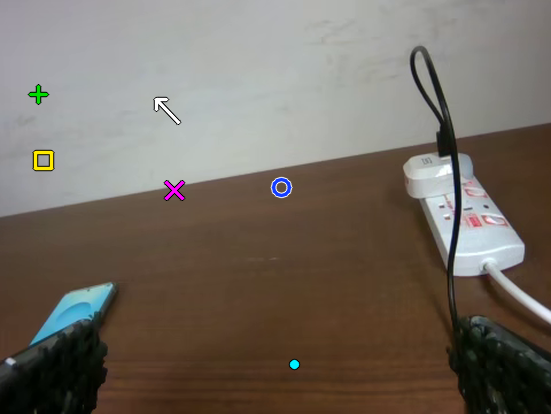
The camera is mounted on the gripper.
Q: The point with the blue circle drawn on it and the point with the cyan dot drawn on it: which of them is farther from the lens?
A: Out of the point with the blue circle drawn on it and the point with the cyan dot drawn on it, the one further from the camera is the point with the blue circle drawn on it.
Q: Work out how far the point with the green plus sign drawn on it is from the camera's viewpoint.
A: From where the picture was taken, the point with the green plus sign drawn on it is about 628 mm away.
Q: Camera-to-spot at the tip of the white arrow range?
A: The z-distance from the camera to the spot at the tip of the white arrow is 606 mm.
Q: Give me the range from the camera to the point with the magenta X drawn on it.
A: The point with the magenta X drawn on it has a depth from the camera of 667 mm.
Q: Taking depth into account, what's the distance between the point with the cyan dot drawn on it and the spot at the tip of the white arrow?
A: Going straight from the point with the cyan dot drawn on it to the spot at the tip of the white arrow covers 479 mm.
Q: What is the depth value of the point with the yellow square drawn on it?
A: The camera's distance to the point with the yellow square drawn on it comes out to 691 mm.
